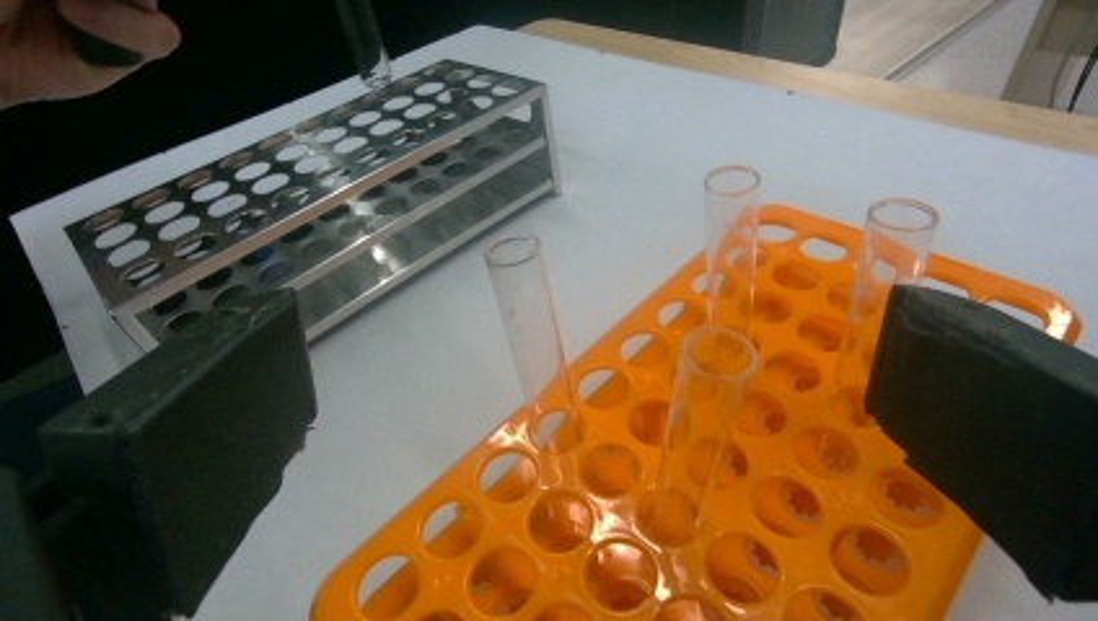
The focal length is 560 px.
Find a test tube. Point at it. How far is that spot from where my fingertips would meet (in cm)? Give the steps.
Where the fingertips would meet: pixel (592, 353), depth ≈ 11.2 cm
Test tube: pixel (695, 404), depth ≈ 11.4 cm
Ahead = object depth - fingertip depth = 11.4 - 11.2 = 0.2 cm
Right of the fingertips ≈ 2.1 cm
Down from the fingertips ≈ 1.1 cm
Total distance = √(ahead² + right² + down²) = √(0.2² + 2.1² + 1.1²) = 2.4 cm
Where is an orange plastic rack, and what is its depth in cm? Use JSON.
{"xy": [832, 542], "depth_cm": 14.6}
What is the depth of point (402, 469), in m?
0.236
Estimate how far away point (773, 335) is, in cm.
20.0
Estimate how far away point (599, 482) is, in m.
0.171
